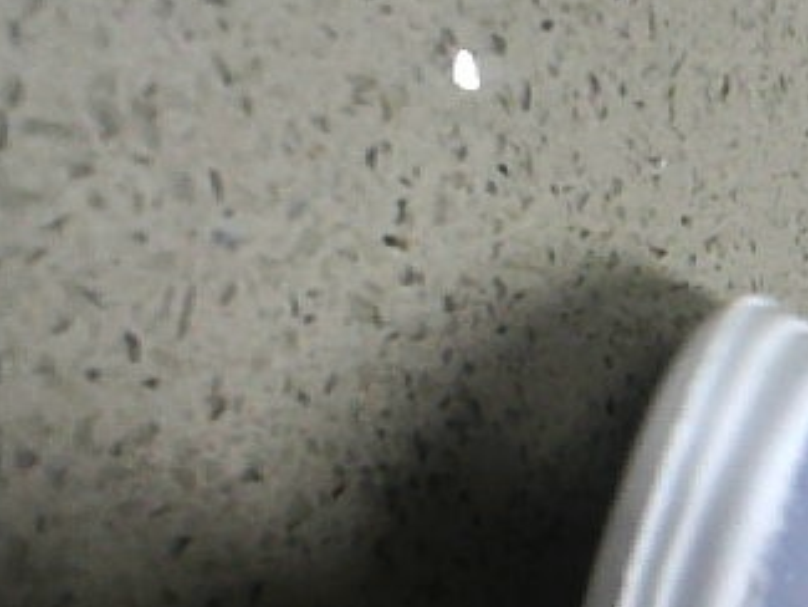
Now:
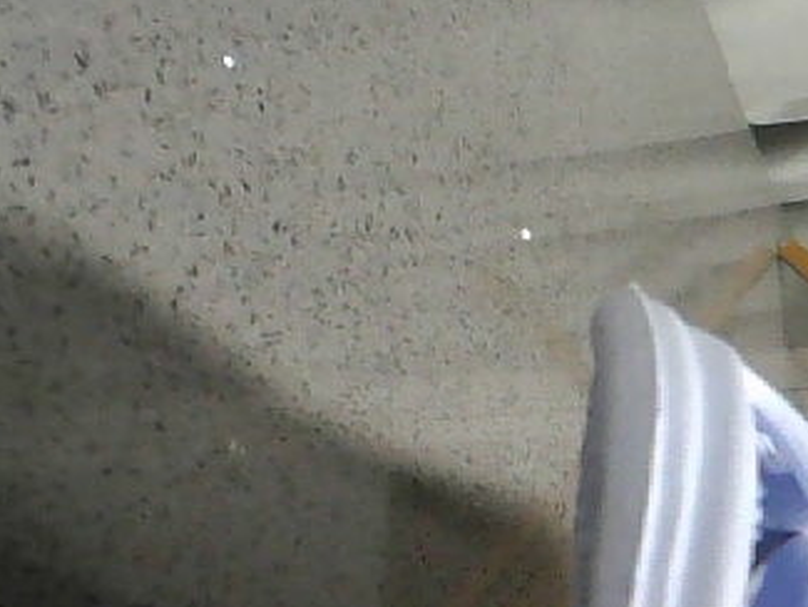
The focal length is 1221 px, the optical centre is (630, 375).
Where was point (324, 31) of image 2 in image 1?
out of view
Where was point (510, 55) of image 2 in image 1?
out of view
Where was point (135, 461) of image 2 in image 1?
out of view
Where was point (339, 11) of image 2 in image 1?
out of view
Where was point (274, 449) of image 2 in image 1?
out of view
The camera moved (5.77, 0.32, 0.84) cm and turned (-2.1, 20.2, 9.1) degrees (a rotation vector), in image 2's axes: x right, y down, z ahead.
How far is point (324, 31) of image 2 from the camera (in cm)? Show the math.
In image 1: out of view, so can't triangulate
Depth by eye ≈ 31.7 cm
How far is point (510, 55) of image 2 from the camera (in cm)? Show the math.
In image 1: out of view, so can't triangulate
Depth by eye ≈ 44.6 cm
